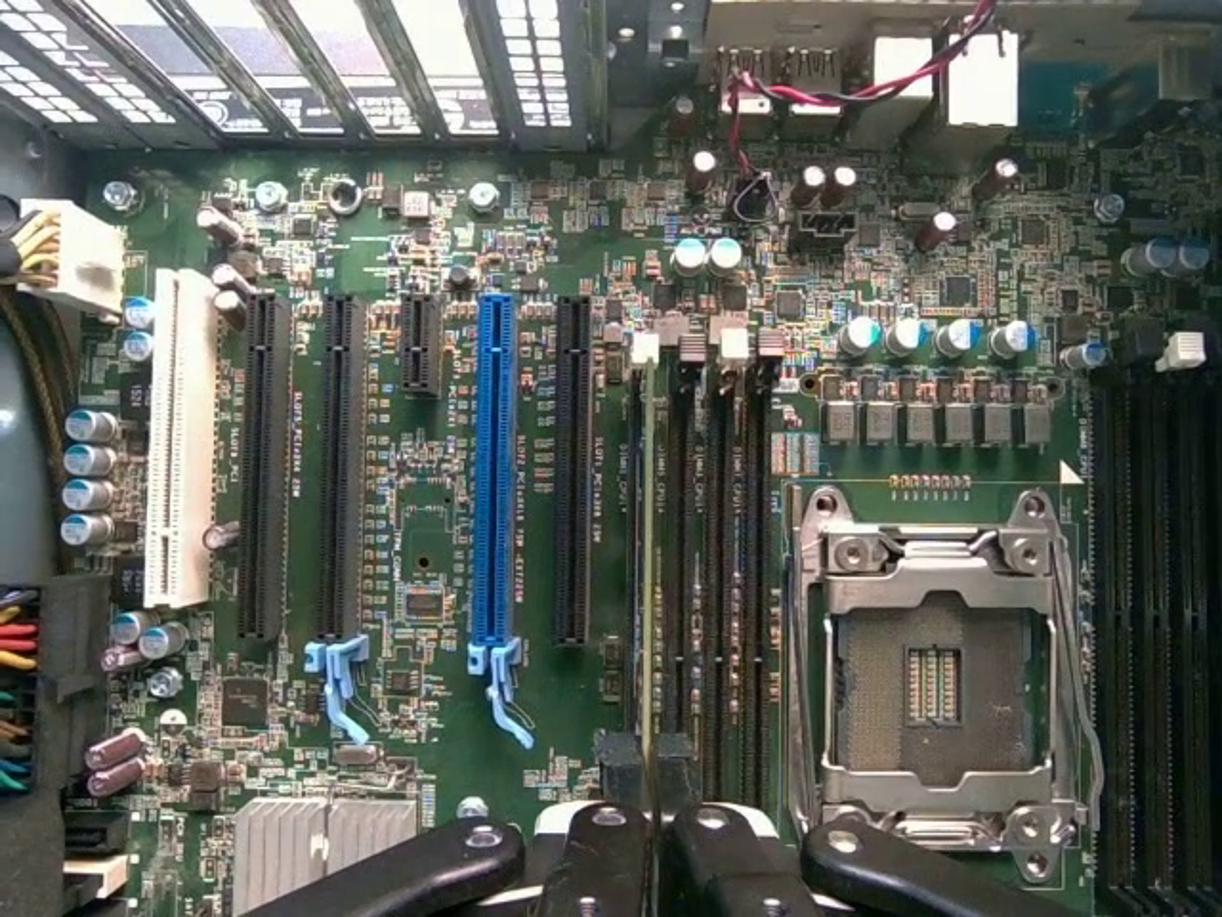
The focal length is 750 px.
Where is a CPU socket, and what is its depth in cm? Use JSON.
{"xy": [934, 667], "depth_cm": 19.8}
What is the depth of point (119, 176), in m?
0.207
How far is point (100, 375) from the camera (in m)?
0.204
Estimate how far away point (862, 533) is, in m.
0.197
